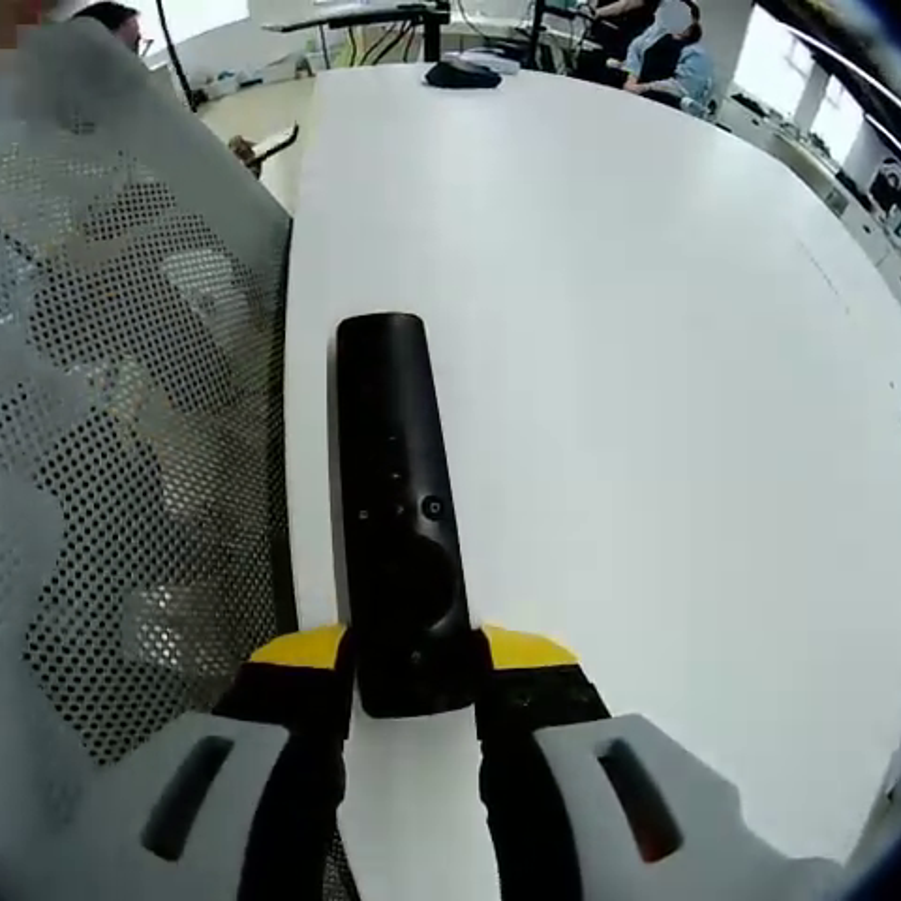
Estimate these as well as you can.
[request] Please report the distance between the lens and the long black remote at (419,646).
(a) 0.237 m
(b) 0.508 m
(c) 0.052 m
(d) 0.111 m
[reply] d
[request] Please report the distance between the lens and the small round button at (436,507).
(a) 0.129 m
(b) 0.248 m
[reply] a
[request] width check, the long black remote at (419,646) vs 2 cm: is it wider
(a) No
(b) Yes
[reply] b
